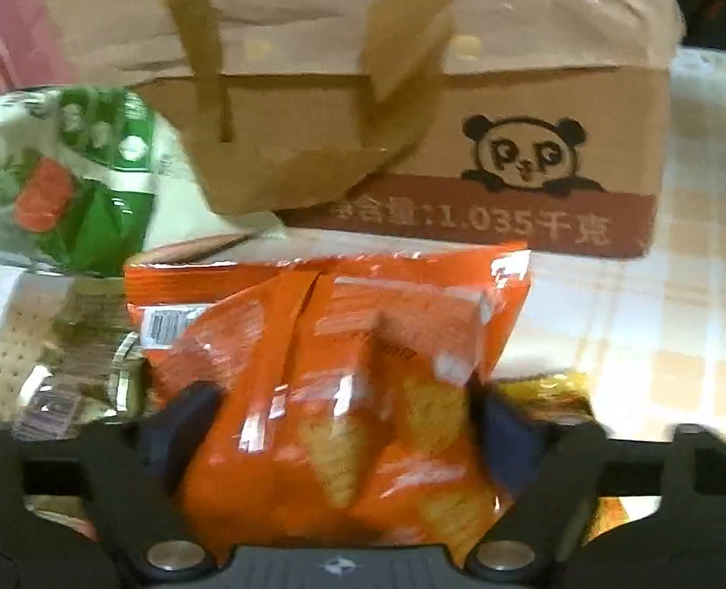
In this image, the depth of the point at [46, 347] is roughly 20 cm.
In this image, the depth of the point at [436, 81] is roughly 19 cm.
In this image, the depth of the point at [570, 173] is roughly 20 cm.
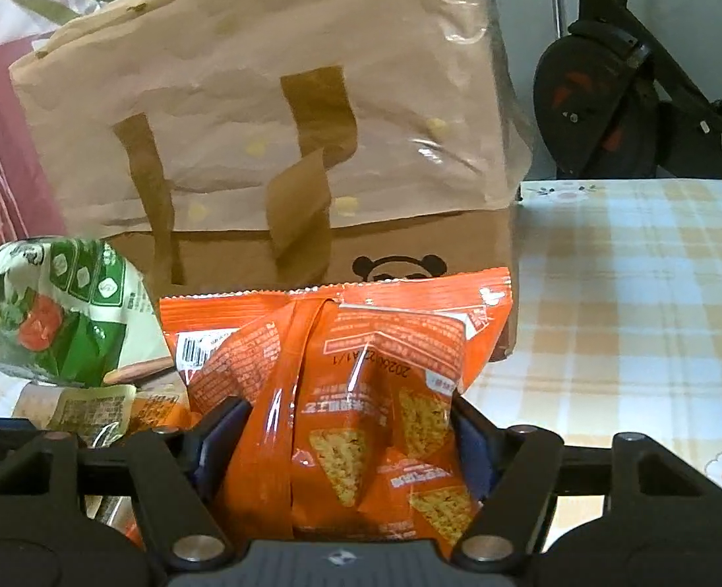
In this image, the depth of the point at [106, 232] is roughly 29 cm.
In this image, the depth of the point at [37, 460] is roughly 7 cm.
In this image, the depth of the point at [457, 168] is roughly 20 cm.
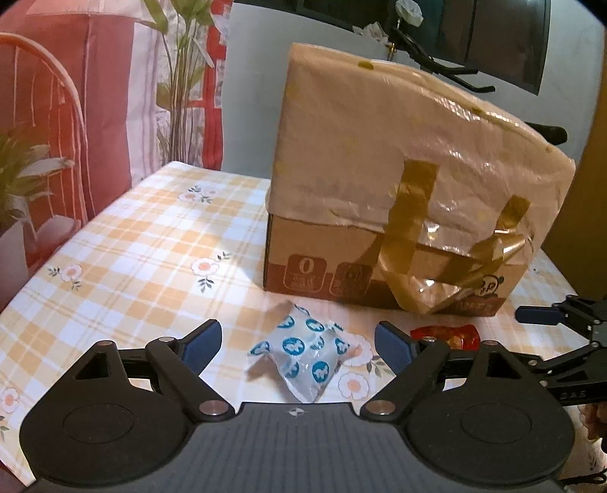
In this image, the depth of the point at [275, 388] is roughly 20 cm.
In this image, the depth of the point at [375, 189] is roughly 21 cm.
In this image, the depth of the point at [70, 165] is roughly 30 cm.
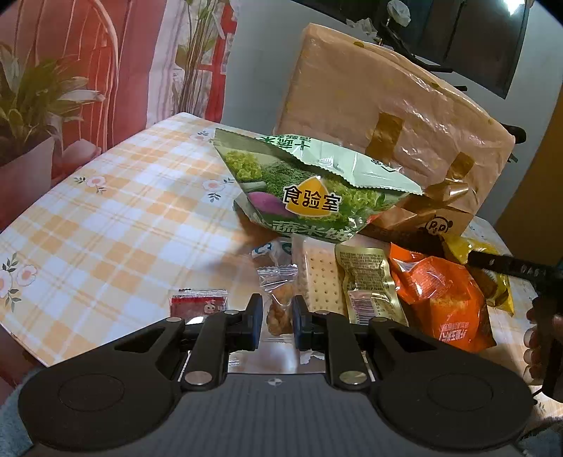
In this image, the depth of the point at [96, 204] is roughly 26 cm.
In this image, the depth of the point at [411, 172] is roughly 27 cm.
In this image, the depth of the point at [223, 372] is roughly 7 cm.
